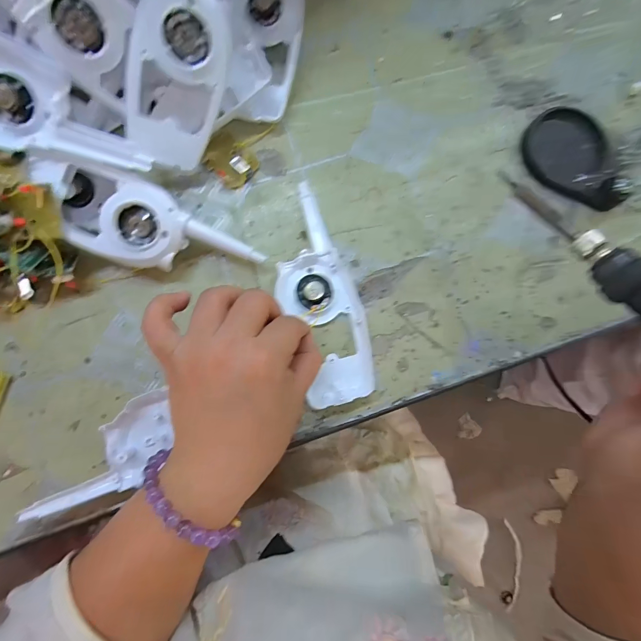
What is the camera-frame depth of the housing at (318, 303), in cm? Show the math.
Edges: (300, 182), (366, 396)
Actual size across the view ≈ 16.9 cm
Size in the image = √((366 - 300)² + (396 - 182)²) = 224 px
Focal length ≈ 360 px
Distance = focal length × actual size / size in the image = 360 × 16.9 / 224 = 27.2 cm
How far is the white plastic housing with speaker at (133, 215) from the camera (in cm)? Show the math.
Edges: (28, 172), (266, 259)
Actual size across the view ≈ 17.7 cm
Size in the image = √((266 - 28)² + (259 - 172)²) = 253 px
Distance = focal length × actual size / size in the image = 360 × 17.7 / 253 = 25.2 cm
